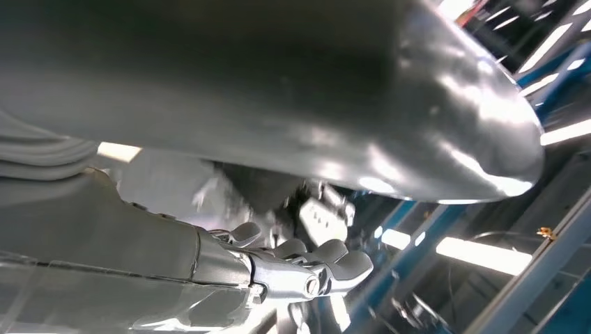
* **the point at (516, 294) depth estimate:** 75.6 in
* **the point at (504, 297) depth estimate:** 76.5 in
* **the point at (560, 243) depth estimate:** 77.0 in
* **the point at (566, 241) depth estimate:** 76.9 in
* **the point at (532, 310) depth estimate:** 75.8 in
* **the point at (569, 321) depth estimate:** 64.6 in
